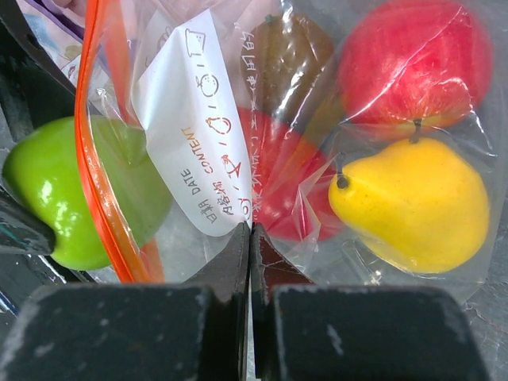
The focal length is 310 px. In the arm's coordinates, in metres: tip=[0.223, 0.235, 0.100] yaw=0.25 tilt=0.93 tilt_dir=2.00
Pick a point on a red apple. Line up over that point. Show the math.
Red apple: pixel (284, 159)
Where the gripper would land: (269, 219)
Gap right in the image ≈ 0.009 m
Gap up in the image ≈ 0.039 m
Image right, in the arm's axes = (cos(yaw), sin(yaw)) = (cos(0.25), sin(0.25)) = (0.969, 0.247)
Image up, in the arm's axes = (-sin(yaw), cos(yaw)) = (-0.247, 0.969)
Move = gap right × image right + gap up × image up = 0.009 × (0.969, 0.247) + 0.039 × (-0.247, 0.969) = (-0.001, 0.040) m
Goal = tip + move = (0.223, 0.235) + (-0.001, 0.040) = (0.222, 0.275) m
Length of the move = √((-0.001)² + 0.040²) = 0.040 m
Lined up to begin with (within 0.02 m)? 0.040 ≥ 0.02, so no
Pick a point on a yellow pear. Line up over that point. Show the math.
Yellow pear: pixel (413, 198)
Where the gripper would land: (269, 219)
Gap right in the image ≈ 0.078 m
Gap up in the image ≈ 0.013 m
Image right, in the arm's axes = (cos(yaw), sin(yaw)) = (cos(0.25), sin(0.25)) = (0.969, 0.247)
Image up, in the arm's axes = (-sin(yaw), cos(yaw)) = (-0.247, 0.969)
Move = gap right × image right + gap up × image up = 0.078 × (0.969, 0.247) + 0.013 × (-0.247, 0.969) = (0.072, 0.032) m
Goal = tip + move = (0.223, 0.235) + (0.072, 0.032) = (0.295, 0.267) m
Length of the move = √(0.072² + 0.032²) = 0.079 m
Lined up to begin with (within 0.02 m)? 0.079 ≥ 0.02, so no
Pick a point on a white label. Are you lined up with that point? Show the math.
White label: pixel (182, 99)
Where the gripper would land: (269, 219)
Gap right in the image ≈ -0.029 m
Gap up in the image ≈ 0.058 m
Image right, in the arm's axes = (cos(yaw), sin(yaw)) = (cos(0.25), sin(0.25)) = (0.969, 0.247)
Image up, in the arm's axes = (-sin(yaw), cos(yaw)) = (-0.247, 0.969)
Move = gap right × image right + gap up × image up = -0.029 × (0.969, 0.247) + 0.058 × (-0.247, 0.969) = (-0.042, 0.049) m
Goal = tip + move = (0.223, 0.235) + (-0.042, 0.049) = (0.181, 0.284) m
Length of the move = √((-0.042)² + 0.049²) = 0.065 m
Lined up (within 0.02 m)? 0.065 ≥ 0.02, so no
